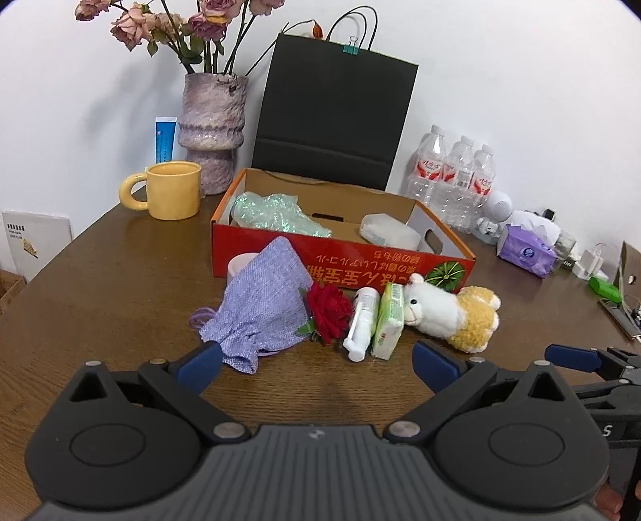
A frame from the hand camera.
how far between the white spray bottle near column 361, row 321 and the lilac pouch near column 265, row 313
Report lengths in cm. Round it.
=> Somewhere around 9 cm.
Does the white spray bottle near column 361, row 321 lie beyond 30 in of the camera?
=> No
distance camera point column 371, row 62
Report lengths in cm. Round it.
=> About 42 cm from the camera.
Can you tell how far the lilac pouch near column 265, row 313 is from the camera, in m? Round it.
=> Looks like 0.25 m.
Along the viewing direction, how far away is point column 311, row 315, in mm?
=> Approximately 290 mm.
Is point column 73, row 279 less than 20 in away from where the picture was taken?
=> Yes
